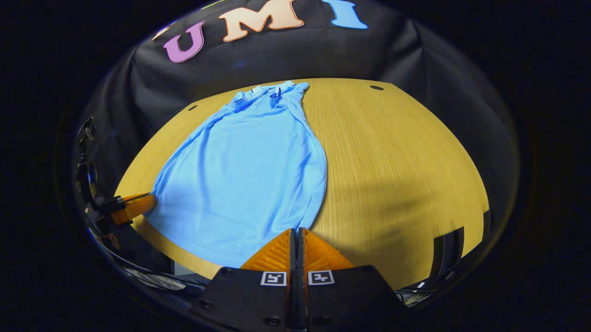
Q: how far away is the spot at pixel column 376, row 266 from the camera in this shot
A: About 10.6 cm
Q: how far away is the spot at pixel column 366, row 156 from the camera in this shot
A: About 20.9 cm
Q: how far away is the spot at pixel column 408, row 139 from the camera in this shot
A: About 22.3 cm
Q: how far away is the spot at pixel column 390, row 149 from the camera in this shot
A: About 21.3 cm
Q: how far away is the spot at pixel column 233, row 213 from the camera in this shot
A: About 17.2 cm
Q: how far away is the spot at pixel column 307, row 217 from the camera in this shot
A: About 15.6 cm
Q: Distance of the spot at pixel column 296, row 181 from camera < 30 cm?
A: Yes
